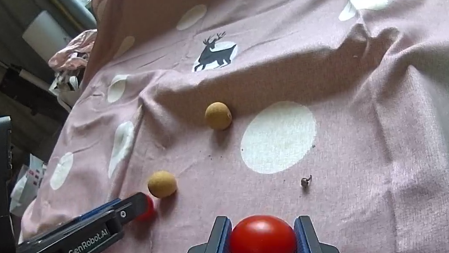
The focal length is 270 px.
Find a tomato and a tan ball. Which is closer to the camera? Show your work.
Tomato: at (263, 241), depth: about 10.7 cm
Tan ball: at (161, 183), depth: about 22.4 cm
Comparison: 10.7 < 22.4
Closer to the camera: tomato
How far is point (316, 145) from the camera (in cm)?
20.3
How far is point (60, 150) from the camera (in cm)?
38.8
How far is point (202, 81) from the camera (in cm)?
25.5
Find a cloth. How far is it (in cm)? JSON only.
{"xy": [325, 3], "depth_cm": 29.7}
